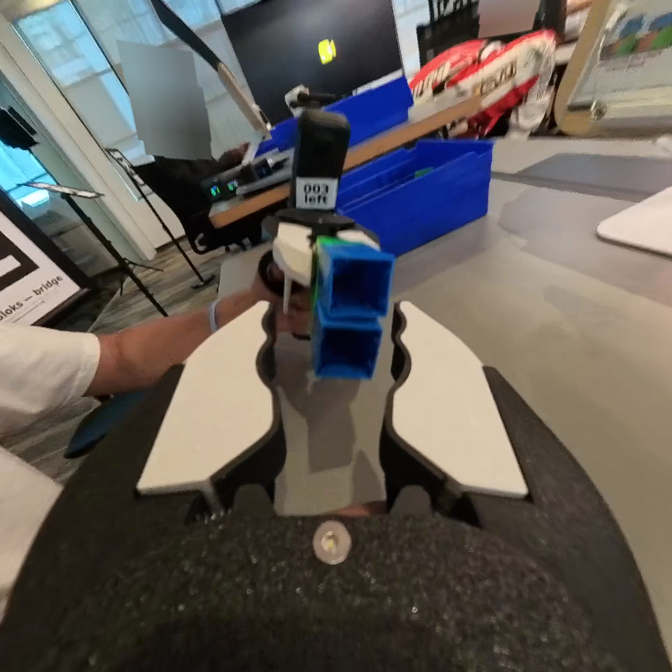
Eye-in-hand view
[INFO] more remote of point (403,7) and point (239,189): point (403,7)
[INFO] point (319,172) z distance from camera: 27.6 centimetres
[INFO] point (389,590) z distance from camera: 4.5 centimetres
[INFO] viewer distance to point (127,602): 4.4 centimetres
